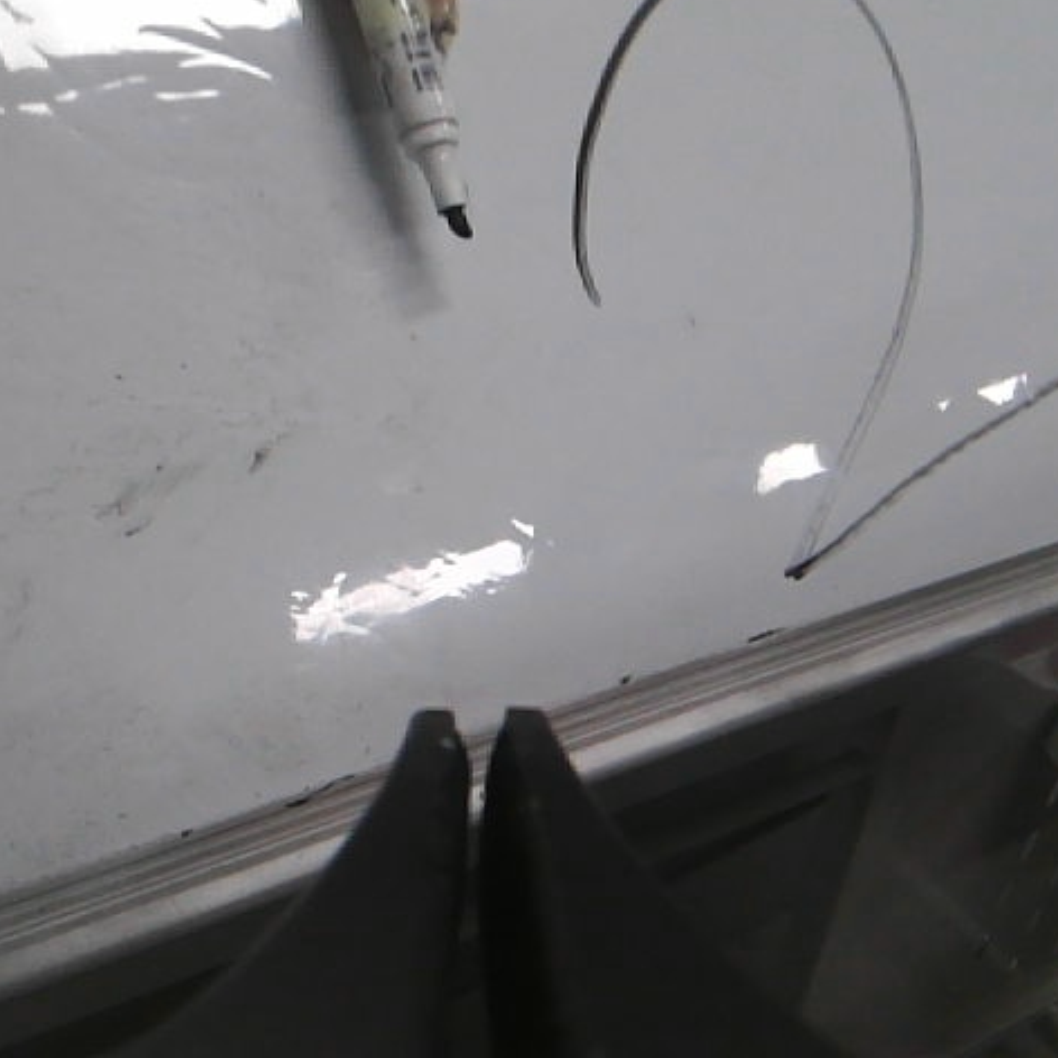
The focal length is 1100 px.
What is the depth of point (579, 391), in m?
0.27
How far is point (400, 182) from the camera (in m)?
0.26
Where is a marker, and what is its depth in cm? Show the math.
Pixel: (406, 81)
Edge pixels: (392, 114), (448, 97)
Span in pixels = √((448 - 392)² + (114 - 97)²) = 59 px
Actual span ≈ 1.3 cm
Depth = focal length · actual span / span in pixels = 1100 · 1.3 / 59 = 24.2 cm
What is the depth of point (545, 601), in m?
0.26
